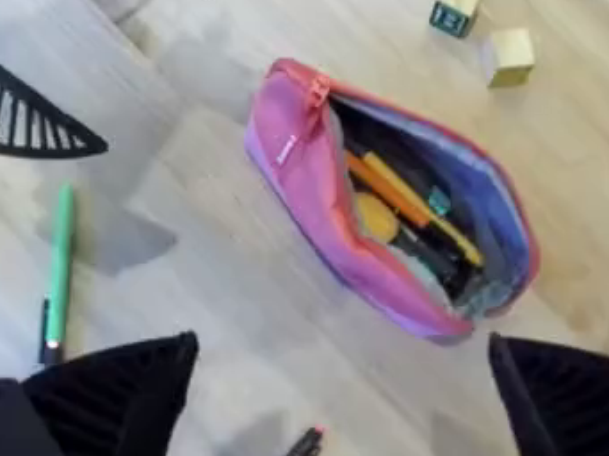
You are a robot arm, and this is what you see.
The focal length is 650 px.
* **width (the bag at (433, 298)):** 0.110 metres
